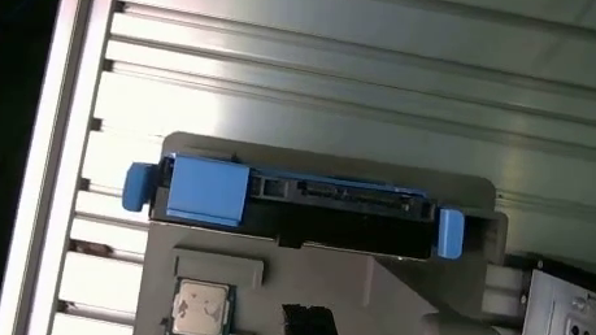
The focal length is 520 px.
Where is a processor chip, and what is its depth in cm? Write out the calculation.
Location: (201, 307)
Endpoints: (172, 306), (230, 314)
Size in pixels = sqrt((230 - 172)^2 + (314 - 306)^2) = 59 px
True size ≈ 3.6 cm
Depth = focal length * true size / size in pixels = 520 * 3.6 / 59 = 31.7 cm
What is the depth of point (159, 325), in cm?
31.4
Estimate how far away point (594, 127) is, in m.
0.341
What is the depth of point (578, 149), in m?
0.340
